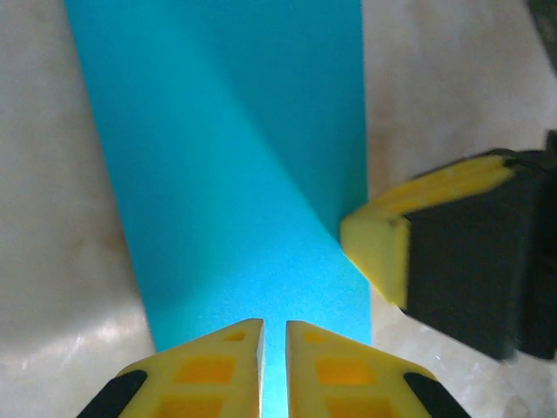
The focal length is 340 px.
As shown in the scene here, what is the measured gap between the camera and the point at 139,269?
10.5cm

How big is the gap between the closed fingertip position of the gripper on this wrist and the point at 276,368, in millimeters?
58

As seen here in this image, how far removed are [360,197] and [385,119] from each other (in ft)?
0.112

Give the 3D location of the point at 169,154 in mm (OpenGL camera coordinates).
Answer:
(-31, 17, -102)

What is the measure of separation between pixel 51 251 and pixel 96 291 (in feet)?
0.055

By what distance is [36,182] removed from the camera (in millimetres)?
87

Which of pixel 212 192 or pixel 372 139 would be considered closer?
pixel 212 192

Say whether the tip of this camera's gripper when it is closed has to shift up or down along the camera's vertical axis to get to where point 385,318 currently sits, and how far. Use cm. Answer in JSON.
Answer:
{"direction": "down", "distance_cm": 2.0}

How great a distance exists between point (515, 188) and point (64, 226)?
0.404ft

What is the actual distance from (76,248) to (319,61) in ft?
0.327

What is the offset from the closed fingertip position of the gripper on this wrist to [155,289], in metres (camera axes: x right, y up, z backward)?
(-0.038, 0.010, -0.015)

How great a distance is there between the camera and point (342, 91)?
0.424ft

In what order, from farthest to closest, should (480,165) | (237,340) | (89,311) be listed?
(480,165)
(89,311)
(237,340)

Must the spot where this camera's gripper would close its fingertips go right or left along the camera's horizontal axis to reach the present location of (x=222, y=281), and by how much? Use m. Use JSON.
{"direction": "left", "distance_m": 0.019}

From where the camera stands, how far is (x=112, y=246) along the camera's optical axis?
0.099m

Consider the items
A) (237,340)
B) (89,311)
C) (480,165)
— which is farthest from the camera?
(480,165)

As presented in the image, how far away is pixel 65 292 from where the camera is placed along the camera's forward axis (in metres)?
0.096

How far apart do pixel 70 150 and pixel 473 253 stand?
0.118m

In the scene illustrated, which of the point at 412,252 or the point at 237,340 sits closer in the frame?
the point at 237,340

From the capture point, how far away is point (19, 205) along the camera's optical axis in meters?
0.086

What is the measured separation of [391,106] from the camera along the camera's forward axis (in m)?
0.144

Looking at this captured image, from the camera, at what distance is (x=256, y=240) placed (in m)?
0.124

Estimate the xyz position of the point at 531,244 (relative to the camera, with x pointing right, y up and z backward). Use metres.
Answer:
(0.076, -0.009, -0.099)

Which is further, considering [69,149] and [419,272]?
[419,272]

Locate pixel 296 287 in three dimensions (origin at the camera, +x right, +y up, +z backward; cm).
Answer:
(0.9, -3.1, -13.8)

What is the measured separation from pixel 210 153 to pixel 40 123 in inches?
1.78

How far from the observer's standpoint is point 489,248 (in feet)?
0.326
